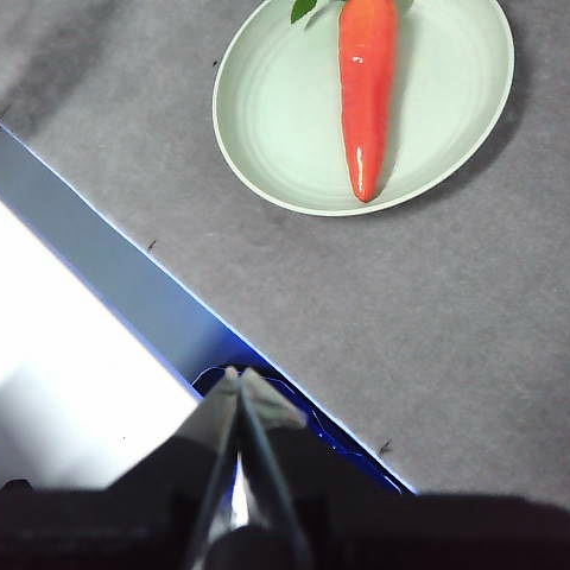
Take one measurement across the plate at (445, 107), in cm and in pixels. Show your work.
Physical size: about 19.6 cm
Opposite edges: (213, 108), (502, 108)
Apparent size = 502 - 213 = 289 px
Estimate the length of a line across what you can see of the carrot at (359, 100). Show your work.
Physical size: about 3.2 cm
Opposite edges: (341, 99), (389, 102)
Apparent size = sqrt((389 - 341)^2 + (102 - 99)^2) = 48 px
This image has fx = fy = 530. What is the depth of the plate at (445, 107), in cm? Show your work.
Distance = focal length * physical size / apparent size = 530 * 19.6 / 289 = 35.9 cm
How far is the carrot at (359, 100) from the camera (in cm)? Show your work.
Distance = focal length * physical size / apparent size = 530 * 3.2 / 48 = 35.3 cm
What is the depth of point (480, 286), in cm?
32.1
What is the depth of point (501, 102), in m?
0.321
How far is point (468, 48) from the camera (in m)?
0.355
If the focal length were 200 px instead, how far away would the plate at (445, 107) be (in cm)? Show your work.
Distance = focal length * physical size / apparent size = 200 * 19.6 / 289 = 13.6 cm
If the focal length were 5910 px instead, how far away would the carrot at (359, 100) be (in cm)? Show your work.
Distance = focal length * physical size / apparent size = 5910 * 3.2 / 48 = 394.0 cm
